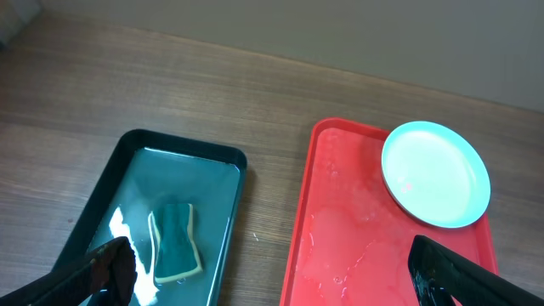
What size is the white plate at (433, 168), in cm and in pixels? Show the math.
Actual size ≈ 18.6 cm
Opposite edges: (392, 132), (478, 218)
Size in the image = √((478 − 392)² + (218 − 132)²) = 122 px
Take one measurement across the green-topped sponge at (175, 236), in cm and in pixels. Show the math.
Actual size ≈ 9.1 cm
Opposite edges: (174, 204), (178, 279)
Size in the image = √((178 − 174)² + (279 − 204)²) = 75 px
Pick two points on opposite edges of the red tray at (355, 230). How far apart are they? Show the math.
Actual size ≈ 29.6 cm
Opposite edges: (298, 209), (492, 245)
Size in the image = √((492 − 298)² + (245 − 209)²) = 197 px
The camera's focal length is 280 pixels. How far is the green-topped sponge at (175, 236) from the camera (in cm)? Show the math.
Distance from the camera = focal length × actual size / size in the image = 280 × 9.1 / 75 = 34.0 cm
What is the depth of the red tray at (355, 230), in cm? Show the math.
Distance from the camera = focal length × actual size / size in the image = 280 × 29.6 / 197 = 42.1 cm
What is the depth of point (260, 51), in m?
0.573
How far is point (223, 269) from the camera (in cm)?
33.5
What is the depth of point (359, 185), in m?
0.445
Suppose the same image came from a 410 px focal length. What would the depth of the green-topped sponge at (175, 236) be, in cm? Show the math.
Distance from the camera = focal length × actual size / size in the image = 410 × 9.1 / 75 = 49.7 cm
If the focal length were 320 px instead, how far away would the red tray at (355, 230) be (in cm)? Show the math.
Distance from the camera = focal length × actual size / size in the image = 320 × 29.6 / 197 = 48.1 cm
